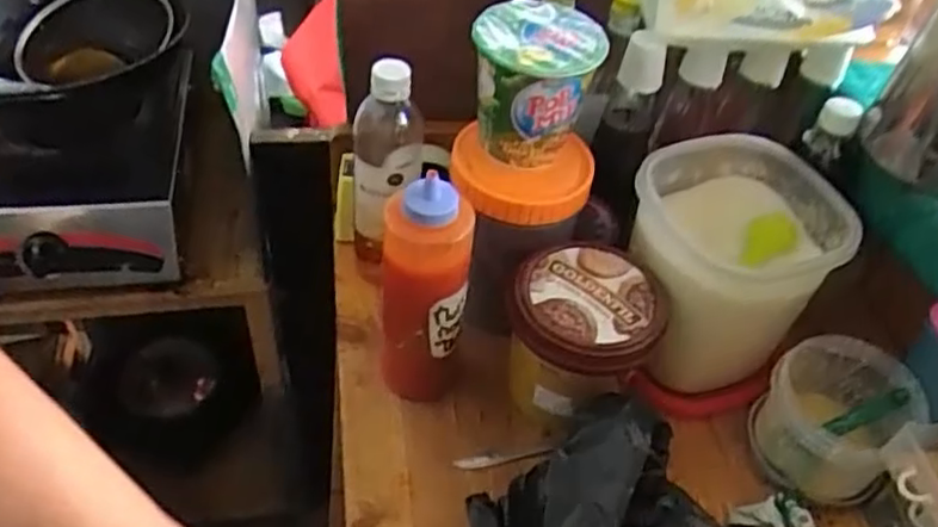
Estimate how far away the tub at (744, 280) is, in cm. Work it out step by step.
Edges: (728, 133), (728, 386)
Physical span ≈ 22.8 cm
Span in the image = 386 - 133 = 253 px
Focal length ≈ 780 px
Distance from the camera = focal length × physical span / span in the image = 780 × 22.8 / 253 = 70.3 cm
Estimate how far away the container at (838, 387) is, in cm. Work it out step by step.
Edges: (885, 351), (774, 481)
Physical span ≈ 14.6 cm
Span in the image = √((885 - 774)² + (481 - 351)²) = 171 px
Distance from the camera = focal length × physical span / span in the image = 780 × 14.6 / 171 = 66.6 cm
